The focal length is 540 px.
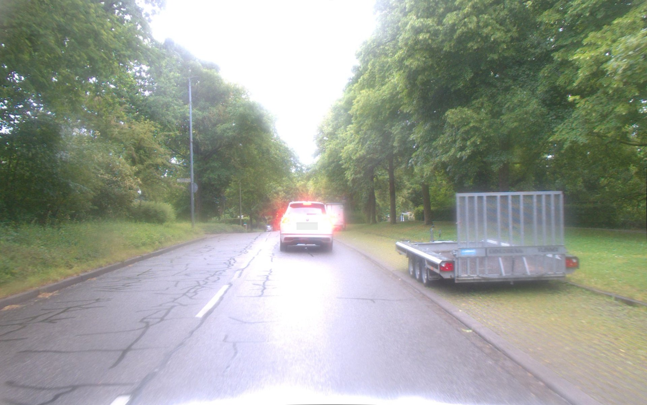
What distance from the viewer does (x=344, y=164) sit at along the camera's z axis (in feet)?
92.2

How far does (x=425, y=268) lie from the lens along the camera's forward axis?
33.7 ft

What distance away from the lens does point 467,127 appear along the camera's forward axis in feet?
63.5

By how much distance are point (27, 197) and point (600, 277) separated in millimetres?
15556

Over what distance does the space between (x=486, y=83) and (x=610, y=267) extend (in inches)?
442

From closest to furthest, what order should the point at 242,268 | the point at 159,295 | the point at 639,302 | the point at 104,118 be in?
the point at 639,302
the point at 159,295
the point at 242,268
the point at 104,118

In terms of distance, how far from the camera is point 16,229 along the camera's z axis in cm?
1423

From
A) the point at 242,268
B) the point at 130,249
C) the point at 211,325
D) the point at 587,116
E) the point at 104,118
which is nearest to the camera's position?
the point at 211,325

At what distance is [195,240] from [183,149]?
91.2 feet

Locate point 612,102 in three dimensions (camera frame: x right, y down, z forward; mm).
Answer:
(7957, -2599, 15285)

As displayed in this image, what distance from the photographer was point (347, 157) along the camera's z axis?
28316 mm

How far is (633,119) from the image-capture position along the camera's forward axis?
15.5 m

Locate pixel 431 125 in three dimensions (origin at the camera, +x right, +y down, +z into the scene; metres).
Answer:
(4.08, -2.78, 21.58)

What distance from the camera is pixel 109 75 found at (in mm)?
15173

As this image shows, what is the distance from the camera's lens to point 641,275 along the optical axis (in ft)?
30.9

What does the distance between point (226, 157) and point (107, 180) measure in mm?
26064

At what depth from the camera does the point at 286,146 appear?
2003 inches

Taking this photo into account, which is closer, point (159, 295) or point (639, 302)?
point (639, 302)

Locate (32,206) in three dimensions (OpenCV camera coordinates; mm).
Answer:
(-9332, 226, 17152)

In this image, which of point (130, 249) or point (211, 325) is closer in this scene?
point (211, 325)

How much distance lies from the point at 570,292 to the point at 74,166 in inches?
620

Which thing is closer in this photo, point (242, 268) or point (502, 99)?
point (242, 268)

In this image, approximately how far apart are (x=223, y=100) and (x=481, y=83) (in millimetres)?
30348
